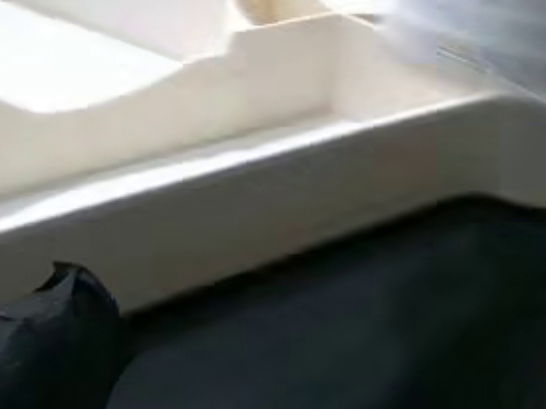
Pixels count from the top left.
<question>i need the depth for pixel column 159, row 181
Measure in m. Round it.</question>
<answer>0.15</answer>
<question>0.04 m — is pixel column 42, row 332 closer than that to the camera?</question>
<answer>No.</answer>
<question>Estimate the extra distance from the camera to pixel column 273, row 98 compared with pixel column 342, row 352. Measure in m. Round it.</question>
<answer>0.06</answer>
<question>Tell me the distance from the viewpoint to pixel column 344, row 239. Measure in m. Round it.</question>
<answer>0.20</answer>
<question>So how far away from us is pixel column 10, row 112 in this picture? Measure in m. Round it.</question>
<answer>0.18</answer>
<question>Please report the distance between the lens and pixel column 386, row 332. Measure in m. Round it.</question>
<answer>0.18</answer>
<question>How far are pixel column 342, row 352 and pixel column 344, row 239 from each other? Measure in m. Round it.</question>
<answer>0.04</answer>
